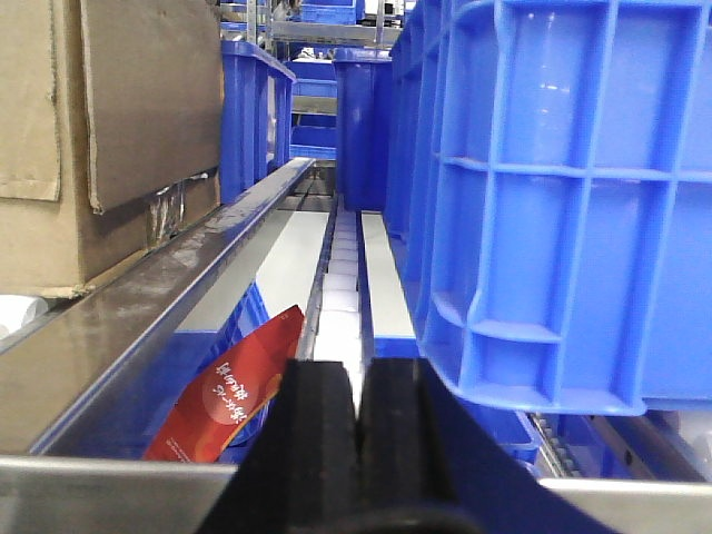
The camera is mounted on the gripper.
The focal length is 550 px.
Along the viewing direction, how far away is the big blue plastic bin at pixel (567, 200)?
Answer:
185 mm.
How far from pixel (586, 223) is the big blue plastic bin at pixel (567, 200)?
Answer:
12 mm.
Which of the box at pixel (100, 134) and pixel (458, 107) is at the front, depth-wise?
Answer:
Pixel (458, 107).
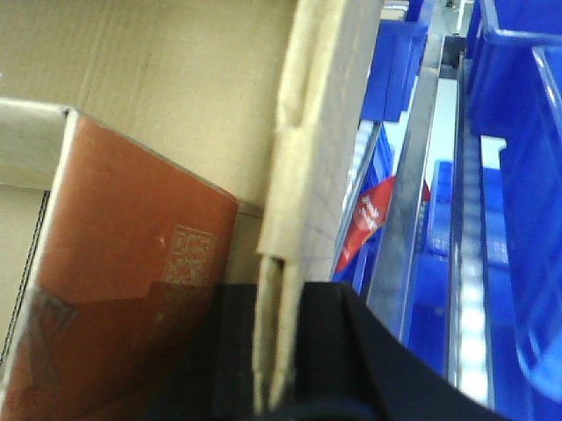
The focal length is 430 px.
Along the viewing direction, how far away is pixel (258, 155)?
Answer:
281 mm.
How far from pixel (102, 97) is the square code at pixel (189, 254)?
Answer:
190 mm.
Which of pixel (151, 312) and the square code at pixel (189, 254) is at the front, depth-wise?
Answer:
Pixel (151, 312).
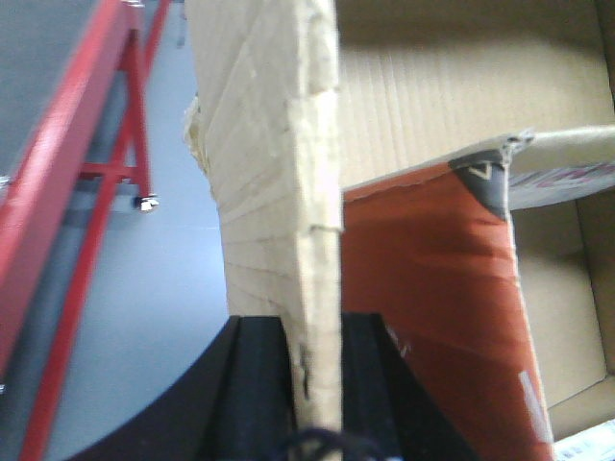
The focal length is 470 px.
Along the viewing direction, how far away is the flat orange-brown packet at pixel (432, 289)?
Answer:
171 mm.
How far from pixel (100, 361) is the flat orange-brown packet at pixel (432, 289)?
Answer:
1084 mm.
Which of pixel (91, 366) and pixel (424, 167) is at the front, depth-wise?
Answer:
Pixel (424, 167).
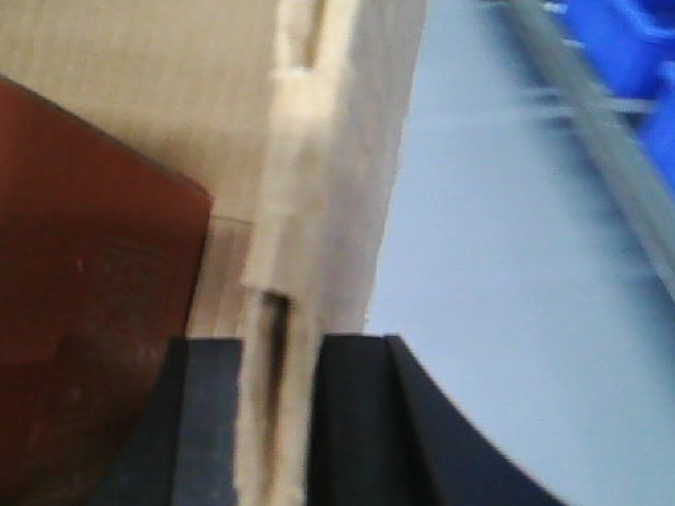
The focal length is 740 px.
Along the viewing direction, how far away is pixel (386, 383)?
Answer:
98 mm.
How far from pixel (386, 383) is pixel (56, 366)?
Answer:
109 mm.
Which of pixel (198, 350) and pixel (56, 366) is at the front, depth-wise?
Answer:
Pixel (198, 350).
